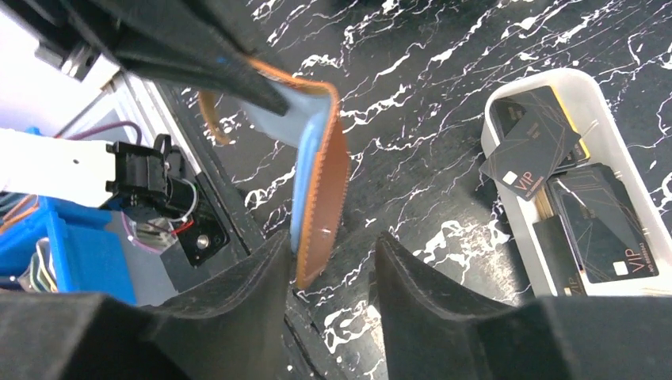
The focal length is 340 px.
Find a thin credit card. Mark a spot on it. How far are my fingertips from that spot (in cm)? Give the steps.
Where the fingertips would meet: at (332, 237), depth ≈ 14.9 cm
Thin credit card: at (521, 164), depth ≈ 32.5 cm
Ahead = object depth - fingertip depth = 32.5 - 14.9 = 17.6 cm
Right of the fingertips ≈ 17.8 cm
Down from the fingertips ≈ -4.7 cm
Distance = √(ahead² + right² + down²) = √(17.6² + 17.8² + (-4.7)²) = 25.5 cm
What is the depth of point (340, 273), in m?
0.434
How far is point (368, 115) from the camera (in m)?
0.474
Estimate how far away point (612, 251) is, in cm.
30.5
